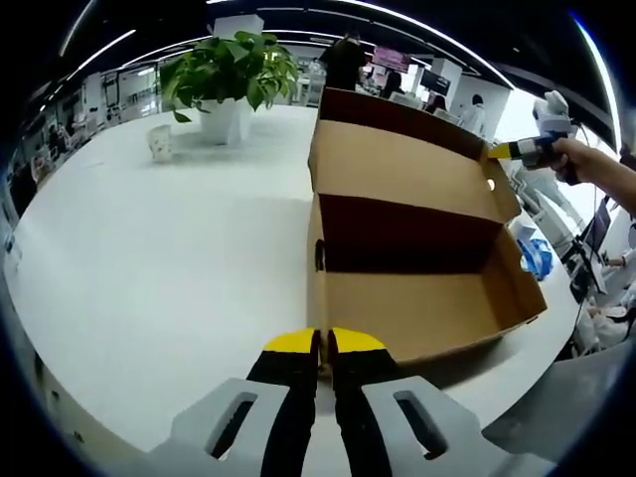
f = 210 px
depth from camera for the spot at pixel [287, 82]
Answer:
17.3 in
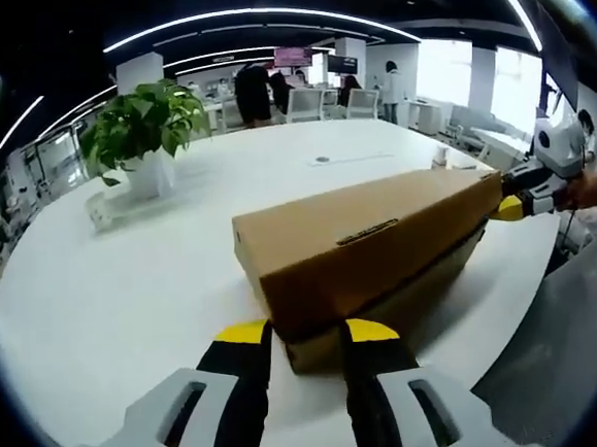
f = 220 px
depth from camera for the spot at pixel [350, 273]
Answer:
4.1 in
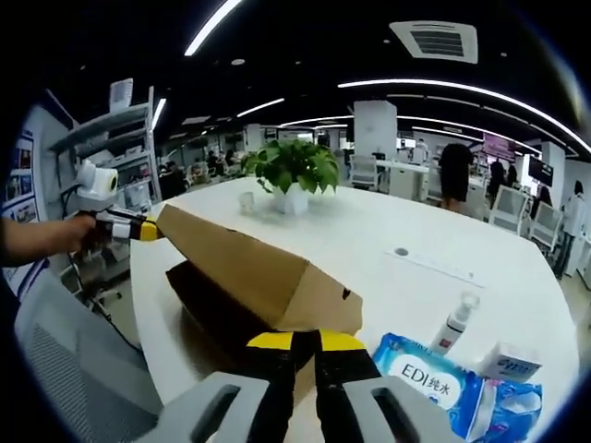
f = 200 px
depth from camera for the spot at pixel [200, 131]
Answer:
203.3 in
